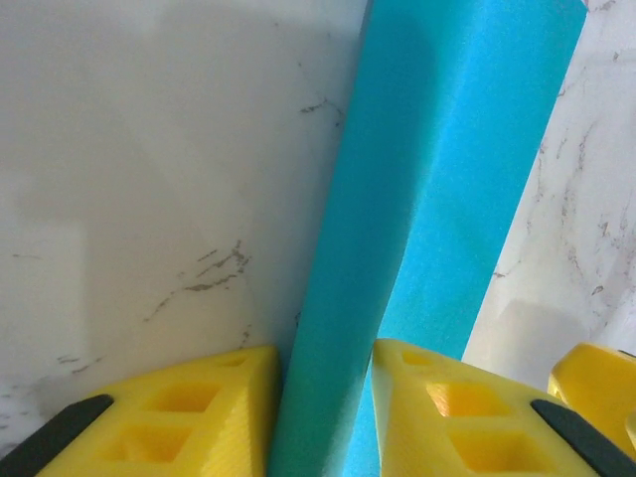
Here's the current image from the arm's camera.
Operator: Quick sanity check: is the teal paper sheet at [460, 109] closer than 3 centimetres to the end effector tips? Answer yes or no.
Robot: no
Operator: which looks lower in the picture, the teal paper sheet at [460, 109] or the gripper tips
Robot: the gripper tips
